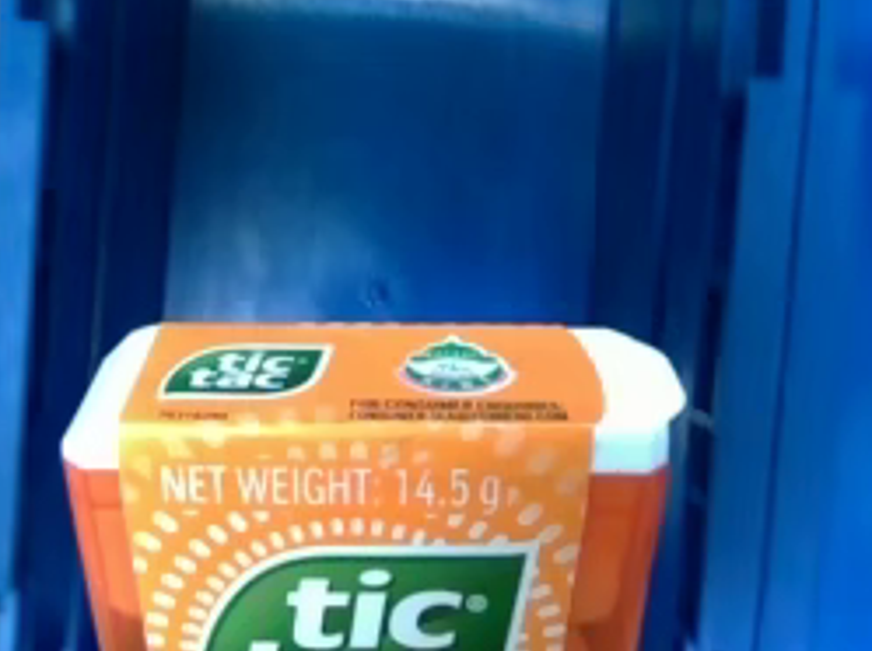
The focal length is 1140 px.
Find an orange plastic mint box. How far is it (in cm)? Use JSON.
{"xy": [365, 495], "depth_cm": 7.2}
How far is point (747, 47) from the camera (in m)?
0.141
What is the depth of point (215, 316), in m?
0.217
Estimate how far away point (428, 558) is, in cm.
7.3
